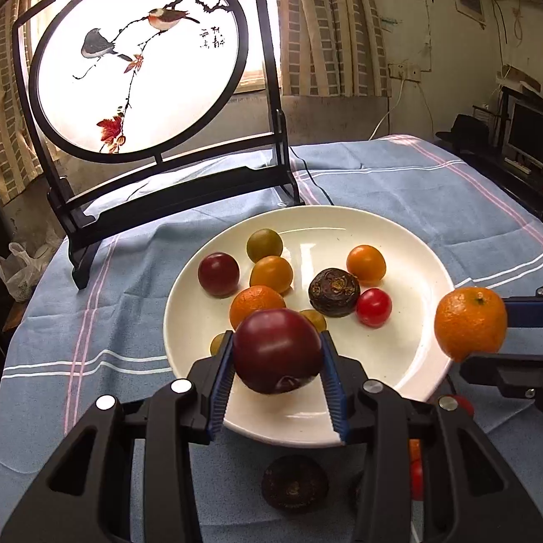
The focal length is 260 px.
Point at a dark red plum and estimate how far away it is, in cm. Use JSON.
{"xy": [278, 351], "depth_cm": 9.2}
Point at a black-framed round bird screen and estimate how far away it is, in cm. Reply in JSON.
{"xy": [138, 75], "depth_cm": 21.1}
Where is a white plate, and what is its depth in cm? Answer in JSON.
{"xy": [414, 359], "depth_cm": 17.0}
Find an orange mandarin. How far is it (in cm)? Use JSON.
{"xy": [471, 323], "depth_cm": 9.0}
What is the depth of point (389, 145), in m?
0.534
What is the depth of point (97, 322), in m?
0.239
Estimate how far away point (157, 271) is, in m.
0.290
